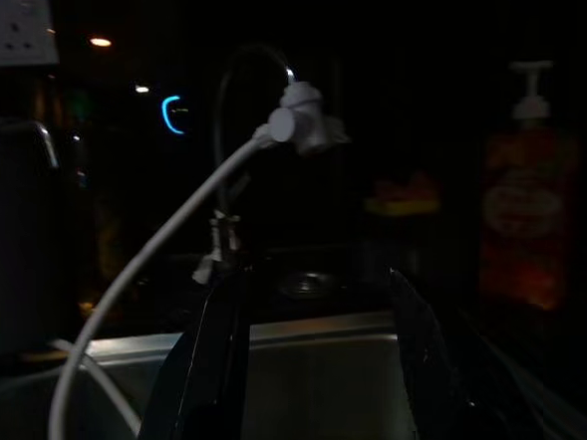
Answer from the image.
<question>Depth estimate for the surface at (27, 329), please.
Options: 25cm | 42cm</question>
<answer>42cm</answer>
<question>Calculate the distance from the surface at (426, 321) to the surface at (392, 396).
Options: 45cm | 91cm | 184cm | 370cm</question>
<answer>45cm</answer>
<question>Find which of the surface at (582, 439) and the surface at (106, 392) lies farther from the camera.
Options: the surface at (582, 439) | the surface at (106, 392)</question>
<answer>the surface at (106, 392)</answer>
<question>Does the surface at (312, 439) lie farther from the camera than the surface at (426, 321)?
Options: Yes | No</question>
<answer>Yes</answer>
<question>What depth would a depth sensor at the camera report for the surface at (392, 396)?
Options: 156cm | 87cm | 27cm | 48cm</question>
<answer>48cm</answer>
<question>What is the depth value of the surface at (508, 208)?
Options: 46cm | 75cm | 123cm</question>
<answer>46cm</answer>
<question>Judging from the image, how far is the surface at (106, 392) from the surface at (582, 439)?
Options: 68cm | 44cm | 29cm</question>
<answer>44cm</answer>
